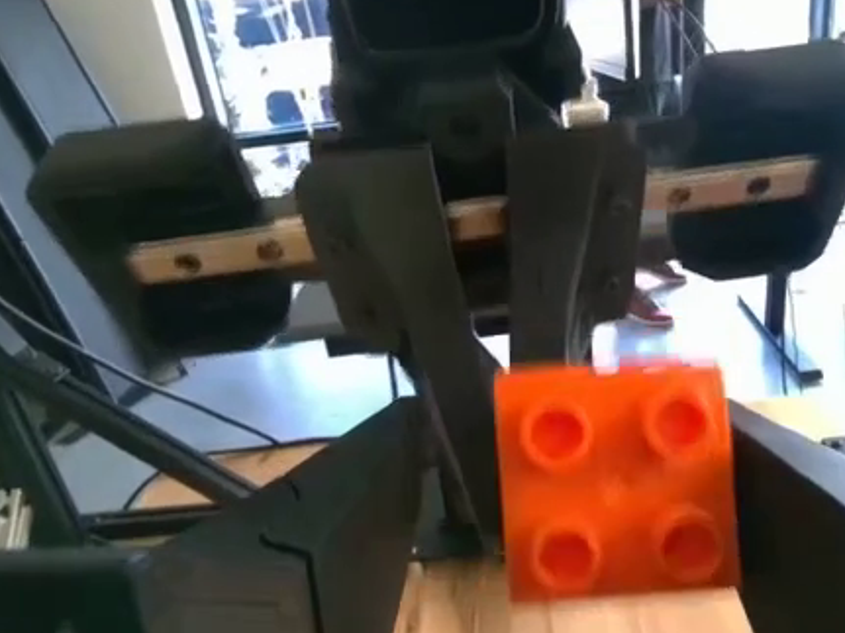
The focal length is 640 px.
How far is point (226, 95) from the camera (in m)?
2.937
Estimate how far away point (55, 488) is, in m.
0.506
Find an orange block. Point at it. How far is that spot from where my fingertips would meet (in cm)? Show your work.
Where the fingertips would meet: pixel (569, 422), depth ~ 10.9 cm
Orange block: pixel (614, 438), depth ~ 9.0 cm
Ahead = object depth - fingertip depth = 9.0 - 10.9 = -1.9 cm
Right of the fingertips ~ 0.4 cm
Down from the fingertips ~ -0.1 cm
Distance = sqrt(ahead**2 + right**2 + down**2) = sqrt((-1.9)**2 + 0.4**2 + (-0.1)**2) = 1.9 cm
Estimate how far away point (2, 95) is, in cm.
214.2
